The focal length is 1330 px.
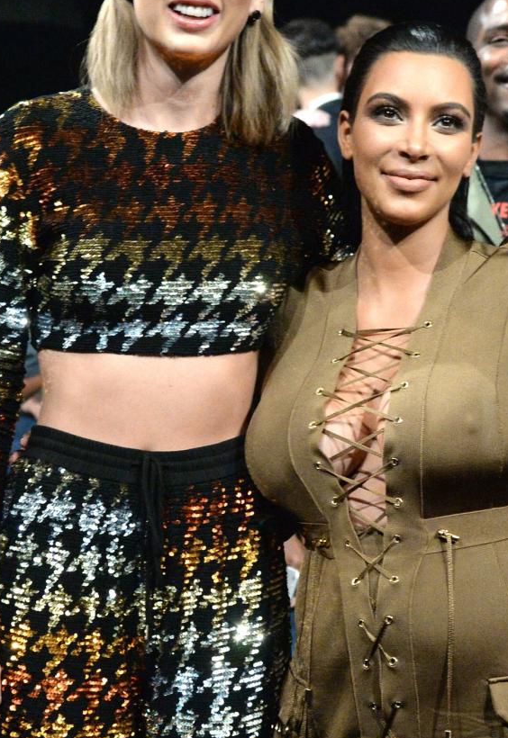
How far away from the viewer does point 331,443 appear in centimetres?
170

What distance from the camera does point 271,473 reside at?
172 cm

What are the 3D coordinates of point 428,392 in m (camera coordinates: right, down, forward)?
(0.22, 0.03, 1.65)

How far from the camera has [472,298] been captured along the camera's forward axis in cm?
172

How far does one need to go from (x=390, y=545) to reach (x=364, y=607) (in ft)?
0.28

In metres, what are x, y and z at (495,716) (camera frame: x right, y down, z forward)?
(0.30, 0.43, 1.62)

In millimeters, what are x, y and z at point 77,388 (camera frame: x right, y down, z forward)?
(-230, 25, 1740)

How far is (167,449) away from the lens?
1733mm

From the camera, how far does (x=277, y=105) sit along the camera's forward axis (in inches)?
74.3

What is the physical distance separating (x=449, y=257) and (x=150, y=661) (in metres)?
0.66

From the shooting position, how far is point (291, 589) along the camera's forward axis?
9.15ft

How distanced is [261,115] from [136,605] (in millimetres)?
694

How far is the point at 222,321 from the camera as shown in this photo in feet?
5.76

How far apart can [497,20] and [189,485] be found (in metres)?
1.75

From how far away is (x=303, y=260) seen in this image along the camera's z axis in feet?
6.25

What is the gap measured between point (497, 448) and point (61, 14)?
20.7 feet

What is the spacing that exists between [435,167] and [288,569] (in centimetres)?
121

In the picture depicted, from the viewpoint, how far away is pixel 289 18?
20.6 feet
